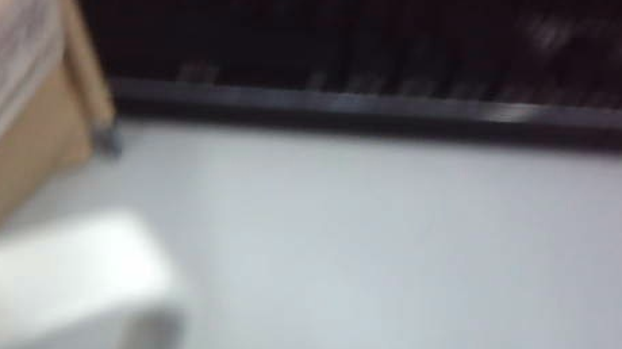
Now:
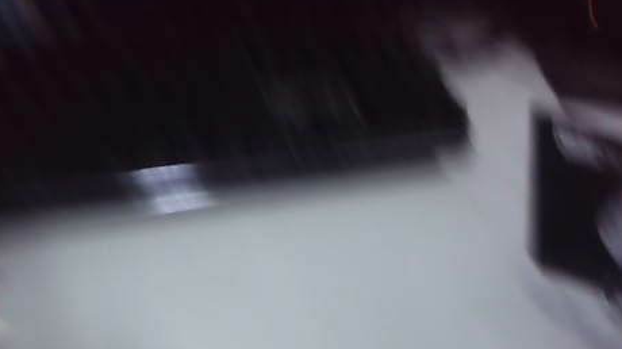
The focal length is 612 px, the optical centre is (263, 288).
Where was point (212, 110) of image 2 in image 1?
[438, 7]
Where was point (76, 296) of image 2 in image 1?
[215, 217]
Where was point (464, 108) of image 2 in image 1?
out of view
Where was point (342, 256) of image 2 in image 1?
[591, 240]
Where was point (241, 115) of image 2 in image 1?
[476, 20]
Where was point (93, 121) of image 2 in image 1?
out of view
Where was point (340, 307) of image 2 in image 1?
[591, 310]
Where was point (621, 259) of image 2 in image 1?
out of view
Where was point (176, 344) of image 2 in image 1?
[348, 310]
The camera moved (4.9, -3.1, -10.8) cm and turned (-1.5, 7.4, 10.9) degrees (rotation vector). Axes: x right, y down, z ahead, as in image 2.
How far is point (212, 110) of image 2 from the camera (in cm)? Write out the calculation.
Same point in image 1: (438, 7)
Lens distortion: small
With the camera's turn undone = (438, 7) rotated by (1.5, -7.4, -10.9) degrees = (301, -26)
Parallax in y = -26 - 110 = -136 px
Pixels from centre = -26 - 288 = -314 px
Depth = (focal length × move down - pixels from centre × move ahead) / parallax = (612 × (-3.1) - (-314) × (-10.8)) / (-136) = (-1897.2 - 3391.2) / (-136) = -5288.4 / (-136) = 38.9 cm
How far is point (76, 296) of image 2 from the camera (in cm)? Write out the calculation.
Same point in image 1: (215, 217)
Lens distortion: small
With the camera's turn undone = (215, 217) rotated by (1.5, -7.4, -10.9) degrees = (120, 217)
Parallax in y = 217 - 296 = -79 px
Pixels from centre = 217 - 288 = -71 px
Depth = (focal length × move down - pixels from centre × move ahead) / parallax = (612 × (-3.1) - (-71) × (-10.8)) / (-79) = (-1897.2 - 766.8) / (-79) = -2664 / (-79) = 33.7 cm
